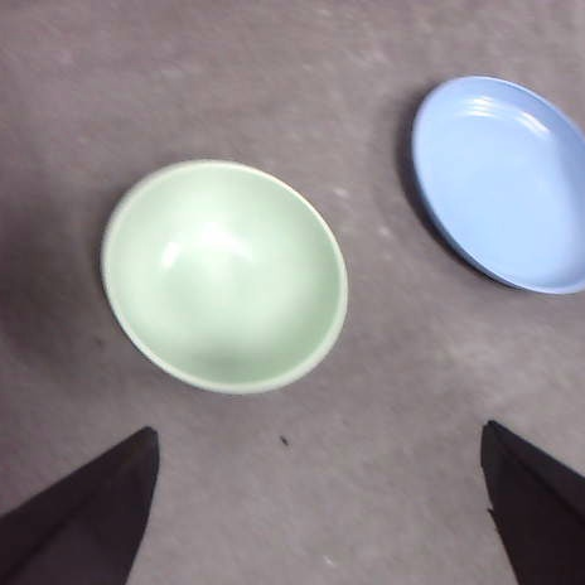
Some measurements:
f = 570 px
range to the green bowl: 37 cm
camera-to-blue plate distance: 50 cm
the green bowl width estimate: 14 cm
